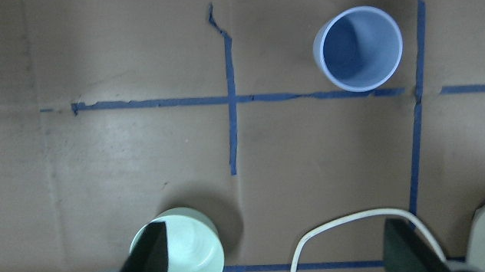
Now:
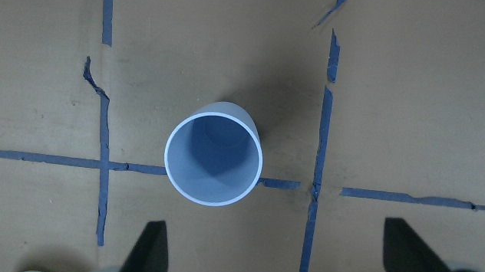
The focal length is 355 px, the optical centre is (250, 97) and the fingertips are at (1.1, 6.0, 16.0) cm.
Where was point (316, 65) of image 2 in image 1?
out of view
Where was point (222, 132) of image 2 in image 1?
[333, 52]
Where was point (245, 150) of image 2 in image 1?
[355, 65]
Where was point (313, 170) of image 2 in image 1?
[415, 75]
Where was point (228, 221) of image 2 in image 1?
[345, 133]
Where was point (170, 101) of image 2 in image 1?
[285, 31]
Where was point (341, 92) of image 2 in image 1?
[432, 0]
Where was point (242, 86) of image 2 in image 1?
[346, 8]
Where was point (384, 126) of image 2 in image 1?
[472, 25]
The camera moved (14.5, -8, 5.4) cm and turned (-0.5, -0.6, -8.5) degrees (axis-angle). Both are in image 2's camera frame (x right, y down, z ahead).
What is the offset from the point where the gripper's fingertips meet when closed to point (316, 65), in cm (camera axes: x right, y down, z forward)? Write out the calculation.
In image 1: out of view, so can't triangulate
Estimated depth: about 36.8 cm
Right of the camera = (x - centre x) * depth / focal length = (316 - 250) * 36.8 / 355 = 6.8 cm
Down from the camera = (y - centre y) * depth / focal length = (65 - 97) * 36.8 / 355 = -3.3 cm
Offset = (right, down, depth) - fingertips = (6.8, -3.3, 36.8) - (1.1, 6.0, 16.0) = (5.7, -9.3, 20.8) cm
Between the fingers? no
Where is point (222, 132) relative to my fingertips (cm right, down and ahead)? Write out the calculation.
In image 1: (333, 52)
Lens distortion: small
Corrected for the turn = (333, 52) rotated by (0.5, 0.6, 8.5) degrees = (343, 62)
Parallax in x = 343 - 222 = 121 px
Pixels from centre = 343 - 250 = 93 px
Depth = (focal length * move right - pixels from centre * move ahead) / parallax = (355 * 14.5 - 93 * 5.4) / 121 = (5147.5 - 502.2) / 121 = 4645.3 / 121 = 38.4 cm
Right of the camera = (x - centre x) * depth / focal length = (222 - 250) * 38.4 / 355 = -3.0 cm
Down from the camera = (y - centre y) * depth / focal length = (132 - 97) * 38.4 / 355 = 3.8 cm
Offset = (right, down, depth) - fingertips = (-3.0, 3.8, 38.4) - (1.1, 6.0, 16.0) = (-4.1, -2.2, 22.4) cm
Between the fingers? no
